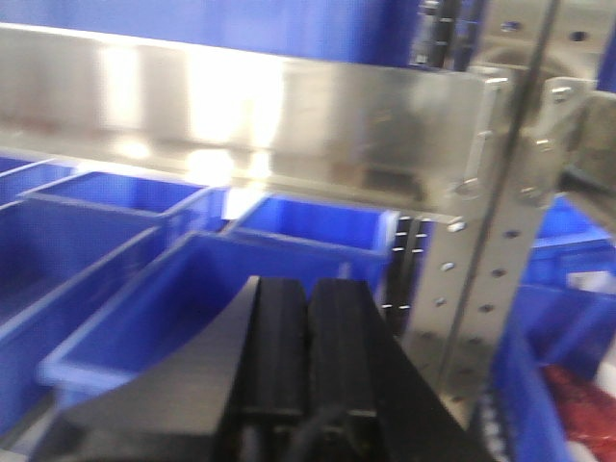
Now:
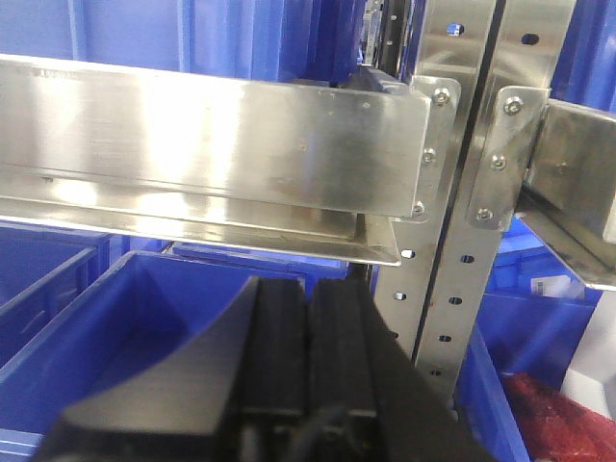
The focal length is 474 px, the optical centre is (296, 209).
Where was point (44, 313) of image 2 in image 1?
[114, 282]
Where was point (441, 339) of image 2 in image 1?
[482, 308]
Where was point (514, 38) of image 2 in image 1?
[562, 36]
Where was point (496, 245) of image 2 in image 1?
[538, 222]
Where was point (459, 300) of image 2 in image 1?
[501, 273]
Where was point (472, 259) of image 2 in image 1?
[515, 234]
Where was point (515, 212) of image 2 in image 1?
[559, 191]
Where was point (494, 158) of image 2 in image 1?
[540, 141]
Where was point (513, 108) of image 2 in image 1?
[560, 96]
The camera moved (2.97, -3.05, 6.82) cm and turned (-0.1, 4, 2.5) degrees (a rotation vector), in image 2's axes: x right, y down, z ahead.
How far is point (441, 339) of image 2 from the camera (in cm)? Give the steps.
Same point in image 1: (482, 308)
Lens distortion: small
Without the rotation = (482, 308) rotated by (0.1, -4, -2.5) degrees = (449, 297)
Disparity in y = 297 - 339 = -42 px
Pixels from centre = 297 - 209 = 88 px
Depth = (focal length · move down - pixels from centre · move ahead) / disparity = (474 · (-3.05) - 88 · 6.82) / (-42) = (-1445.7 - 600.16) / (-42) = -2045.86 / (-42) = 48.7 cm
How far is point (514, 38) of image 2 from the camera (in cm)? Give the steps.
Same point in image 1: (562, 36)
Lens distortion: small
Without the rotation = (562, 36) rotated by (0.1, -4, -2.5) degrees = (513, 31)
Disparity in y = 31 - 38 = -7 px, too small to triangulate
Depth by eye ≈ 35.2 cm
